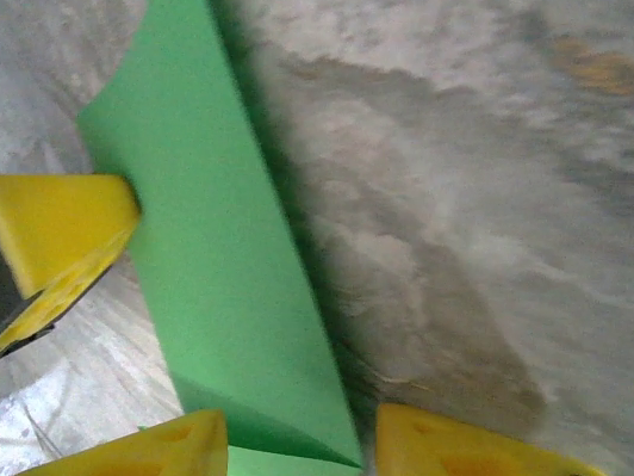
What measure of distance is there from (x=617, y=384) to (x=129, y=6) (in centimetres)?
12.2

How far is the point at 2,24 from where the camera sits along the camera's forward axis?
6.87 inches

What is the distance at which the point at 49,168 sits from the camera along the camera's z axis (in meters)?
0.194

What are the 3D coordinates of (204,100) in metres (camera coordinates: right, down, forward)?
(-0.023, -0.028, 0.096)

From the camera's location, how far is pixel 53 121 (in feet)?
0.565

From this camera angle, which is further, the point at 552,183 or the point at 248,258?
the point at 248,258

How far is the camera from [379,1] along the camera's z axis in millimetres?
67

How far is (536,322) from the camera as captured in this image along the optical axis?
2.61 inches

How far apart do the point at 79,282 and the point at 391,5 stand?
0.411 feet

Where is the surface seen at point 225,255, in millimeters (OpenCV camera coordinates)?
(-22, 4, 111)

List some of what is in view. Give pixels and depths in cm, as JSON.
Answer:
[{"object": "paper", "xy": [224, 265], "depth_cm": 11.3}]

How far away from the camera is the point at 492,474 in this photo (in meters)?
0.072

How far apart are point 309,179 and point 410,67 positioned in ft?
0.095

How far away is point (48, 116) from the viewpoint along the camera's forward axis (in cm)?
17.3

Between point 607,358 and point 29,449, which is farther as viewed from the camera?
point 29,449

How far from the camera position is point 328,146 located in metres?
0.082

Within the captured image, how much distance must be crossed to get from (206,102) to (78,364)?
0.848 ft

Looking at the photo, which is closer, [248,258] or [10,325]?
[248,258]
